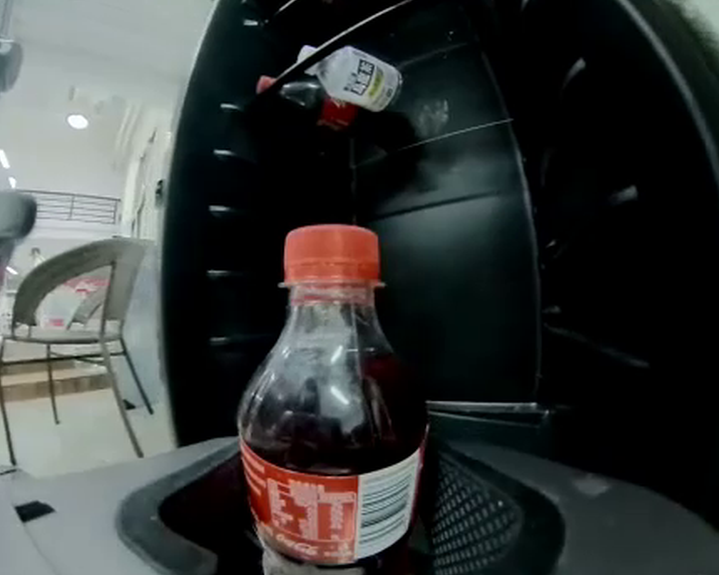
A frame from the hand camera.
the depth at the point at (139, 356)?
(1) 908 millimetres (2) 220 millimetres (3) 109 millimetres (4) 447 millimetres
(1)
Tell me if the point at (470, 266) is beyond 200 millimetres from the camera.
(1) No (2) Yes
(2)
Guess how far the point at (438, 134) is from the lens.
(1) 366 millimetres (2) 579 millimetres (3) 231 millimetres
(1)
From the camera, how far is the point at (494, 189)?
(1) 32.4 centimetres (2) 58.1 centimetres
(1)
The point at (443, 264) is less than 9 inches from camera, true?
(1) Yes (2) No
(2)
